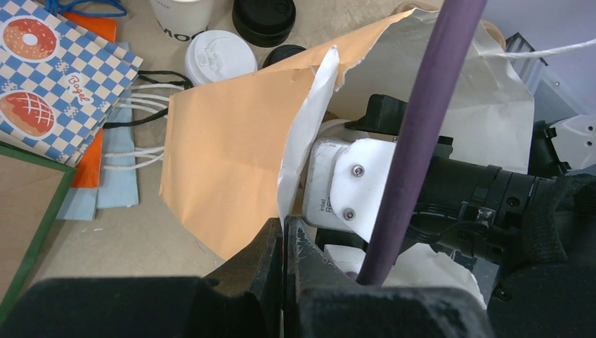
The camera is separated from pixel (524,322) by 0.101 m.
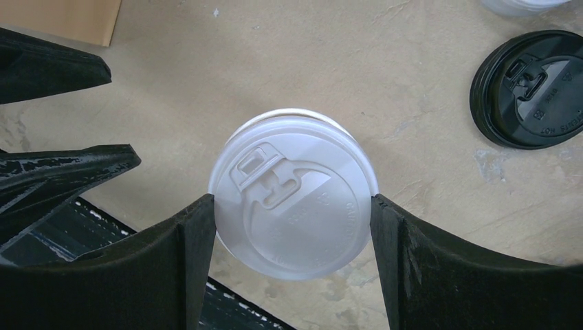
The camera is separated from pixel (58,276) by 0.048 m.
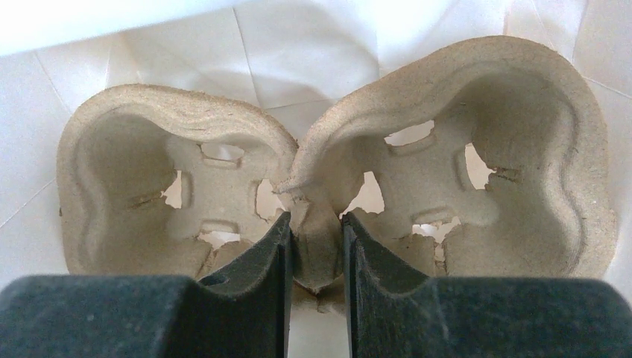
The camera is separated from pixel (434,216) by 0.164 m.
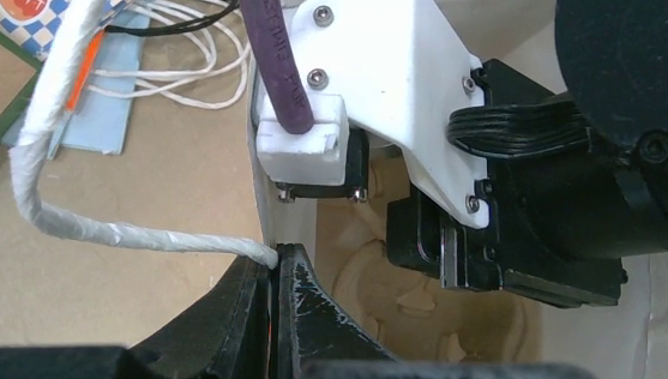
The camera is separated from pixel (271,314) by 0.106 m.
